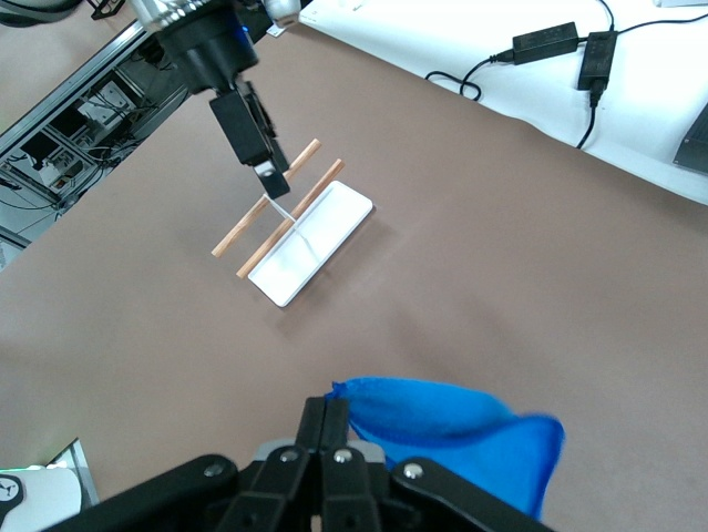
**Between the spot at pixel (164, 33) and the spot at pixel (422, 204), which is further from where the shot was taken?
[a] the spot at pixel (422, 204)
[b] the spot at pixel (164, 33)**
a

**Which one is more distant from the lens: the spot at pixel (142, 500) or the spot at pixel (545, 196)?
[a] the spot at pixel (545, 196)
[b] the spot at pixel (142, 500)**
a

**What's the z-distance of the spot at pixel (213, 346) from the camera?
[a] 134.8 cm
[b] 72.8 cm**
b

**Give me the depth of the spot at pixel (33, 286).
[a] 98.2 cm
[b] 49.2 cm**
a

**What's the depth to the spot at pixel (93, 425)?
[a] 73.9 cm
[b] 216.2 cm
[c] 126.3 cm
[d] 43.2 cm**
a

